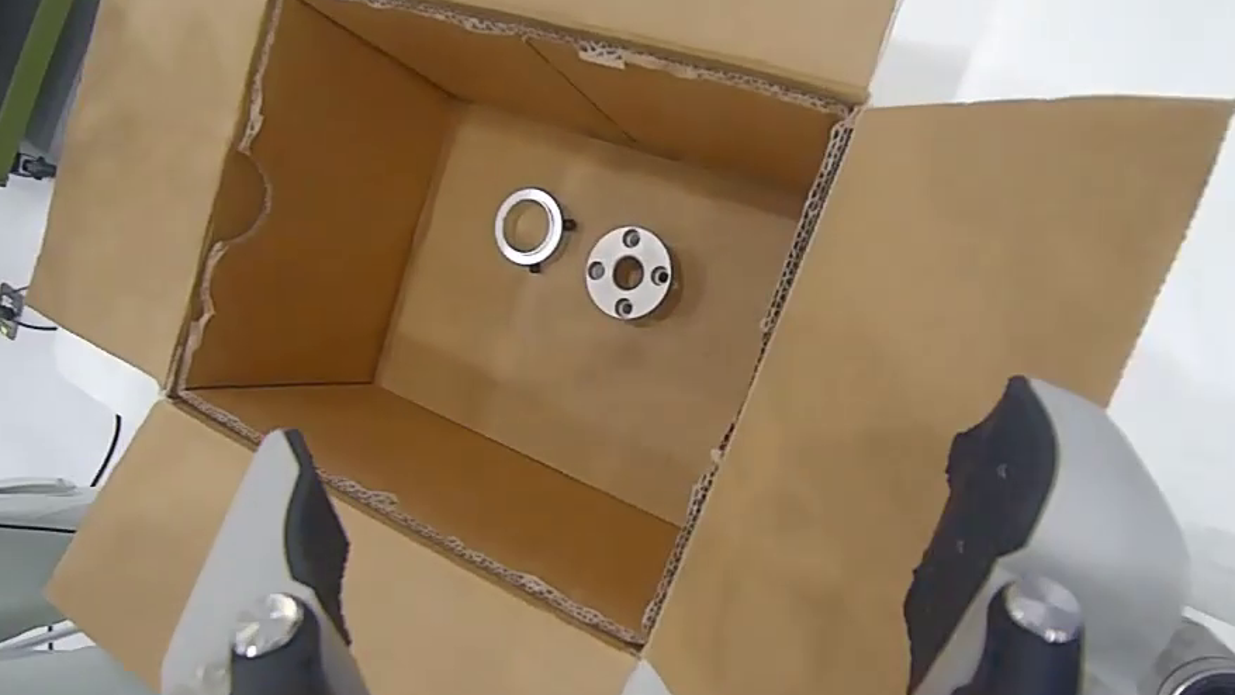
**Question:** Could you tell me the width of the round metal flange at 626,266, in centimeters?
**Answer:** approximately 5.7cm

